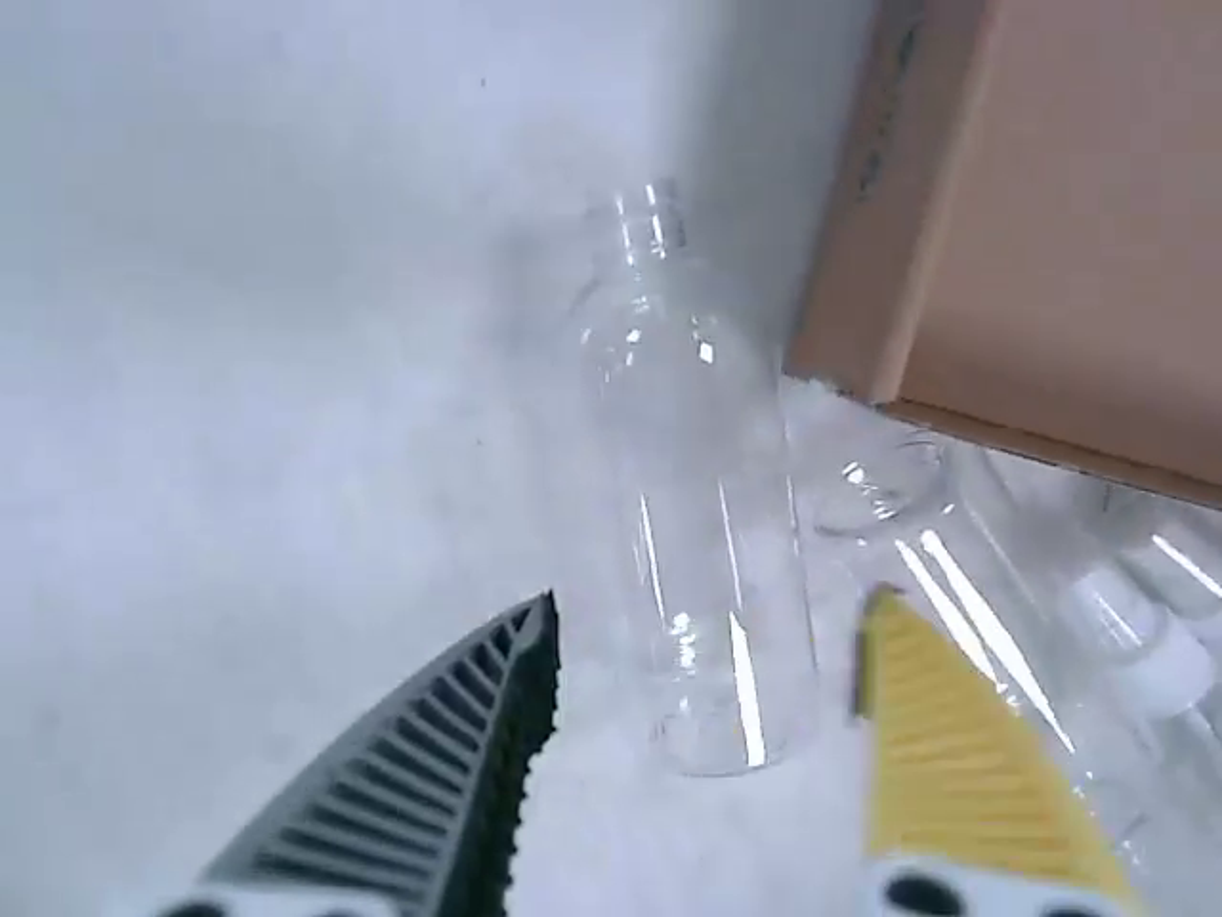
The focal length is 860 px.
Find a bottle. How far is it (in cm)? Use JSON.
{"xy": [676, 377], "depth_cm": 18.9}
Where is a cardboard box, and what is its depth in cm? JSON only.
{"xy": [1016, 287], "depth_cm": 18.9}
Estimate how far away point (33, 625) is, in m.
0.189
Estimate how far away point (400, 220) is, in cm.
17.8
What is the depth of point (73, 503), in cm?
18.4
